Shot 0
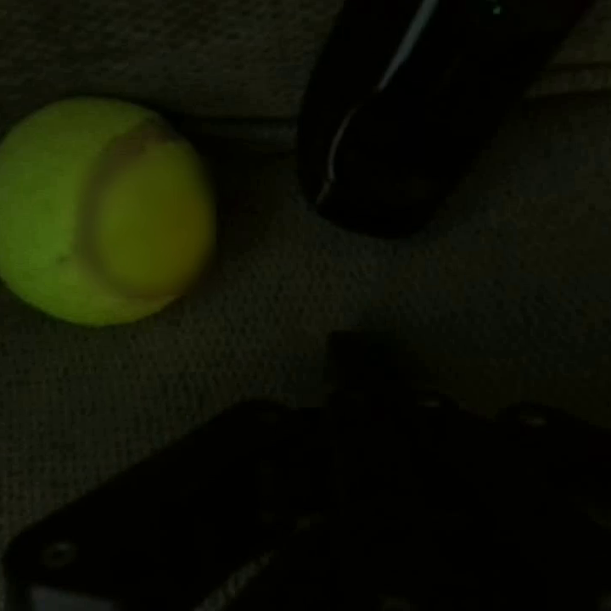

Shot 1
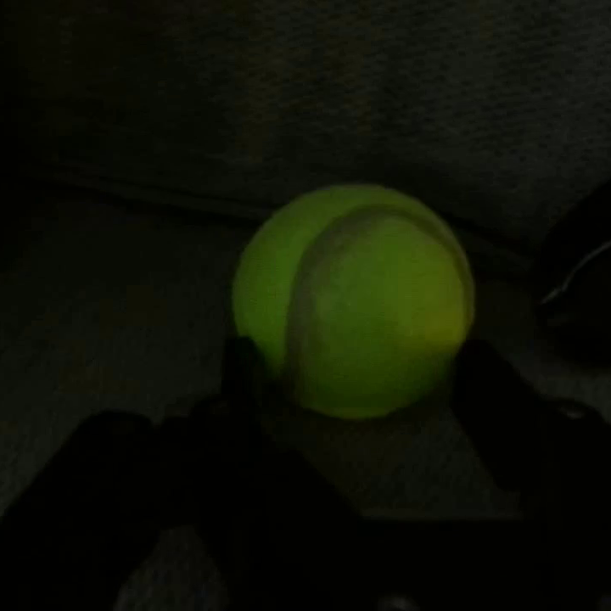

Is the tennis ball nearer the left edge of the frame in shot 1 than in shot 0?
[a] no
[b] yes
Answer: [a] no
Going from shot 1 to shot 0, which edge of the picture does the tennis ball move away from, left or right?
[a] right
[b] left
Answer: [a] right
